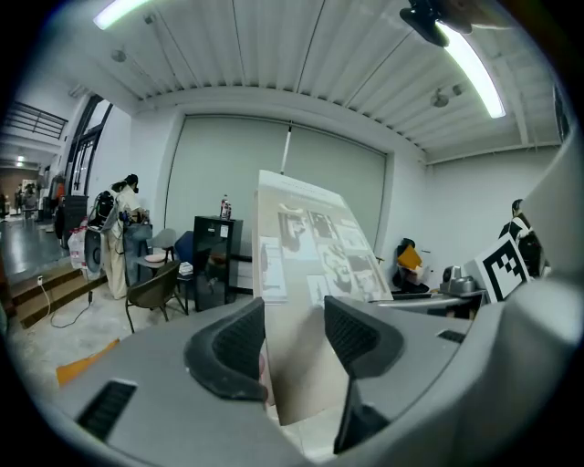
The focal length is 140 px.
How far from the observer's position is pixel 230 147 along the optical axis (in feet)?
5.456

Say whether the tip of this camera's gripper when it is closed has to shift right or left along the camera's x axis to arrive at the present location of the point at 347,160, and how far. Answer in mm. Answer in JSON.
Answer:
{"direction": "right", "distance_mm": 827}

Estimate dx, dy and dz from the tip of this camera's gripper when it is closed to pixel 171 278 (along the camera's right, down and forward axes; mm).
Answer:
(-915, 303, 704)

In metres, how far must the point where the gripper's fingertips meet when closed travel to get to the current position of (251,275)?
1.774

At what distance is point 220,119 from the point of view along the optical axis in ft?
5.161

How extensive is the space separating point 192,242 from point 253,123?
1785 millimetres

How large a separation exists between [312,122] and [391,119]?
3.843 ft

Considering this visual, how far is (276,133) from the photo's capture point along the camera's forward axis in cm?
171.8

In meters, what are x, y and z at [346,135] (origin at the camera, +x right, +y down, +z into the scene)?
(0.817, -1.449, 1.771)

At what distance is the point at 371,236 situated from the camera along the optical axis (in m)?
2.098

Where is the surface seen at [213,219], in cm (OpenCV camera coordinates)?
(-67.0, -10.2, 109.6)

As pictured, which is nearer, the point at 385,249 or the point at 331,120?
the point at 331,120

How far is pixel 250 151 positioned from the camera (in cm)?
171.1

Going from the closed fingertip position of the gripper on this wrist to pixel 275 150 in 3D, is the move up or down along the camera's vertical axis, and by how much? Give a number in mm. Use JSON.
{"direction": "up", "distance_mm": 1180}

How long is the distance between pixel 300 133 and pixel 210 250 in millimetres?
1910

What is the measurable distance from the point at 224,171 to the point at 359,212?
2045mm

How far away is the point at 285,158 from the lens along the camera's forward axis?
70.06 inches

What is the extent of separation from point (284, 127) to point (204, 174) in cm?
130.9

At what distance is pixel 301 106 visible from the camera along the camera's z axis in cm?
147.2

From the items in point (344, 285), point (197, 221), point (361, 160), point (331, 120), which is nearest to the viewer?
point (344, 285)

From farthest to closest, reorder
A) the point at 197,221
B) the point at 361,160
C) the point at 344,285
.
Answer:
the point at 361,160
the point at 197,221
the point at 344,285

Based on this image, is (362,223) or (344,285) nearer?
(344,285)

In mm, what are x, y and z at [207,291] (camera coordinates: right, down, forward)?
(-823, 588, 1167)

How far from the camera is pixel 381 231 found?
2009 millimetres

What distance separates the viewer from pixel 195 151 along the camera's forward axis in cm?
159.6

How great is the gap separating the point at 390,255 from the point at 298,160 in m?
2.086

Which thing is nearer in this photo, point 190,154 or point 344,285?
point 344,285
